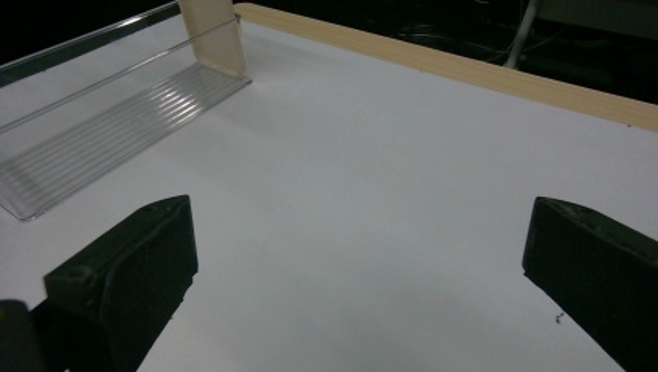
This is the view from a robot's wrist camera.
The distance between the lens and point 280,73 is 39.6 cm.
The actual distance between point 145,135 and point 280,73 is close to 16.3 cm.
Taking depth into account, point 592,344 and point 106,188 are 35.9 cm apart.
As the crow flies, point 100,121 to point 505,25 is 188.7 cm.
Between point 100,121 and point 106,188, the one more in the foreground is point 106,188.
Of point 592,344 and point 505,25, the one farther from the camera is point 505,25.
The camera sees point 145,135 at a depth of 32.9 cm.
